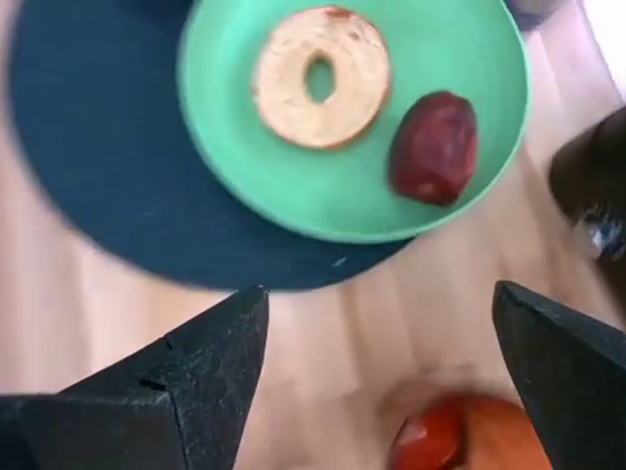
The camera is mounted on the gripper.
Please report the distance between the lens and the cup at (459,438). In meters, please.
0.288 m.

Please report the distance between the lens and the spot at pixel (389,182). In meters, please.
0.317 m.

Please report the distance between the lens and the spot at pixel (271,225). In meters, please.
0.321 m.

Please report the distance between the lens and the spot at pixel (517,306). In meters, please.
0.089 m.

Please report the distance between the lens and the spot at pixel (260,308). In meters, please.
0.098 m.

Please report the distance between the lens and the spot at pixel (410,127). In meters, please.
0.272 m.

